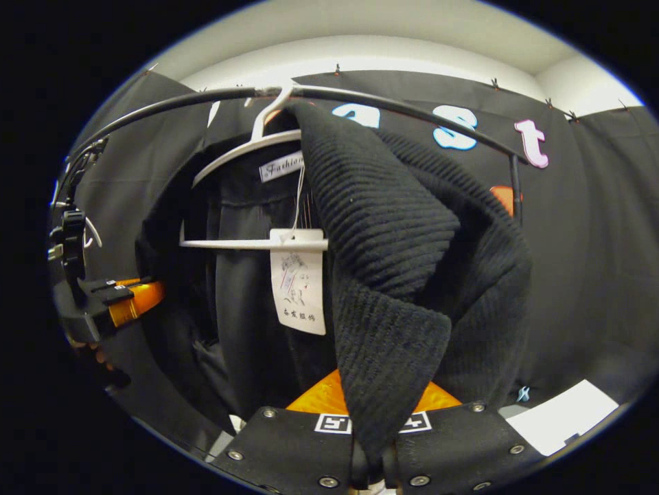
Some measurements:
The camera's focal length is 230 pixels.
Q1. Is it the case that the rail near (365, 100) is closer to the camera than the surface at (279, 118)? Write 1 for yes and 0 for no.
A1. 0

Q2. Can you tell how far the surface at (204, 297) is from the camera? Answer in a sentence.
A2. The range from the camera to the surface at (204, 297) is 0.231 m.

Q3. Which is the closer of the two, the surface at (540, 201) or the surface at (484, 193)? Answer in a sentence.
A3. In the comparison between the surface at (540, 201) and the surface at (484, 193), the closer to the camera is the surface at (484, 193).

Q4. What is the distance between the camera and the surface at (447, 263)? Answer in a sentence.
A4. In this image, the depth of the surface at (447, 263) is roughly 0.107 m.

Q5. How far away from the viewer does the surface at (450, 167) sit? Answer in a sentence.
A5. The camera sees the surface at (450, 167) at a depth of 0.102 m.

Q6. From where this photo was taken, how far away is the surface at (263, 198)? Answer in a sentence.
A6. The estimated depth of the surface at (263, 198) from the camera is 0.180 m.

